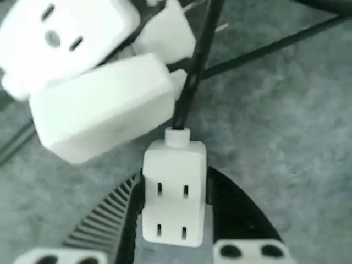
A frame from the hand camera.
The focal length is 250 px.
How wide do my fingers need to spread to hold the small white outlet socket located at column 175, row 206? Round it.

3 cm or so.

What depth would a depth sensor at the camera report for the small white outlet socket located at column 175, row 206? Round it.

11 cm.

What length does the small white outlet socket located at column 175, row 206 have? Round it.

It's 6 cm long.

